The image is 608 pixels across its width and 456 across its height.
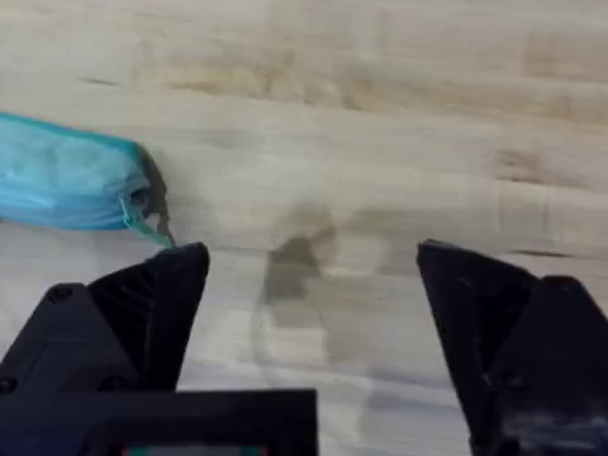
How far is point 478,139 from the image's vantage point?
15.32 inches

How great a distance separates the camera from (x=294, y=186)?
1.299ft

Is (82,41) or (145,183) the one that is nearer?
(145,183)

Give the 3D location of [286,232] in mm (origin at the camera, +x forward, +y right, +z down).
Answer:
(395, -15, 4)

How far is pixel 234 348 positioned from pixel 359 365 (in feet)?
0.34

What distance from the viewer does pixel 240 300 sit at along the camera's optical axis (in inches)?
15.56

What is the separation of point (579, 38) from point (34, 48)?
47.4cm

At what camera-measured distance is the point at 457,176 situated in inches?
15.32

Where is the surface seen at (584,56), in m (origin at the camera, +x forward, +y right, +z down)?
(0.387, 0.238, -0.146)

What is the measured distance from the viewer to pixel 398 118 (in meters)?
0.39

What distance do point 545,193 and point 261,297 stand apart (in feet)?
0.83

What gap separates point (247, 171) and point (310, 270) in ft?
0.33

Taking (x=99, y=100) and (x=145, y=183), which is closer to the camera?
(x=145, y=183)

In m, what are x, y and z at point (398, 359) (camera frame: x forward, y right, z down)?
(0.387, 0.079, 0.109)

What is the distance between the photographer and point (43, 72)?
411 mm

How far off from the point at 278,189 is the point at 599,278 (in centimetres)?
27.7

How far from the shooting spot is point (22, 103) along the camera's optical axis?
1.347 feet

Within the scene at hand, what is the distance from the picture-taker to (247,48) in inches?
15.83

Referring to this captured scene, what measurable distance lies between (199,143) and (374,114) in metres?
0.15

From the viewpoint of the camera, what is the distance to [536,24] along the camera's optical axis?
1.280ft
